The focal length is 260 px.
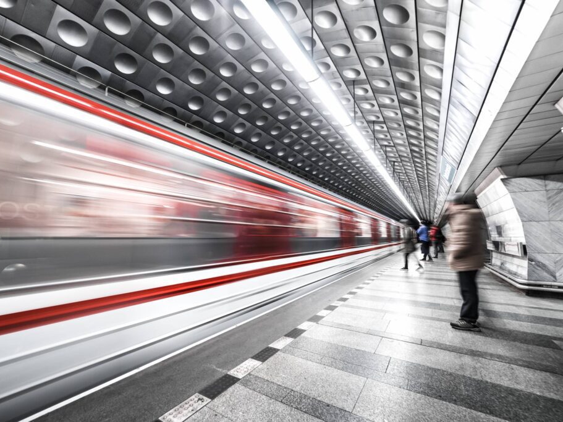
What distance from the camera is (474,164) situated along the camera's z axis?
6451 millimetres

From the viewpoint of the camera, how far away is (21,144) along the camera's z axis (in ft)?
5.86

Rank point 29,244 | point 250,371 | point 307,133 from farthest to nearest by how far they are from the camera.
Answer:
point 307,133, point 250,371, point 29,244

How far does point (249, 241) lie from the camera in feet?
13.3

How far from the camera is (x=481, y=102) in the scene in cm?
388

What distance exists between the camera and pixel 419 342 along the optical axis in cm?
318

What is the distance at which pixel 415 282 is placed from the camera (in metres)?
7.41

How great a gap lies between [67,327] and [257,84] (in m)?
6.88

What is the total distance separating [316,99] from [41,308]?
26.6 feet

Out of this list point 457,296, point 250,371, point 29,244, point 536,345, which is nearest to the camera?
point 29,244

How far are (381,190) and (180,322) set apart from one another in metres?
22.3

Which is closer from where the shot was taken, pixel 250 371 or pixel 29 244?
pixel 29 244

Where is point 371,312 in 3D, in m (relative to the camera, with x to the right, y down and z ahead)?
(1.51, 1.71, 4.41)

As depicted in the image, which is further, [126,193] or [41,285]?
[126,193]

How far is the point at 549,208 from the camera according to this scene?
6253mm

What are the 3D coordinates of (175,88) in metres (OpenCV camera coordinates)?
(-2.74, -3.16, 6.56)

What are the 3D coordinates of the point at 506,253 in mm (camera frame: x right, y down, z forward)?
(6502, 1236, 7770)

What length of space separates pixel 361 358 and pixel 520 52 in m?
3.41

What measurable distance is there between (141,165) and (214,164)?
1.07 metres

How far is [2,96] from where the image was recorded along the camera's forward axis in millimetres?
1750

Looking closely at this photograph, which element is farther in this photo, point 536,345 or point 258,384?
point 536,345

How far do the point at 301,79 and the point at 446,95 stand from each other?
11.8 feet

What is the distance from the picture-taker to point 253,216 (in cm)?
419
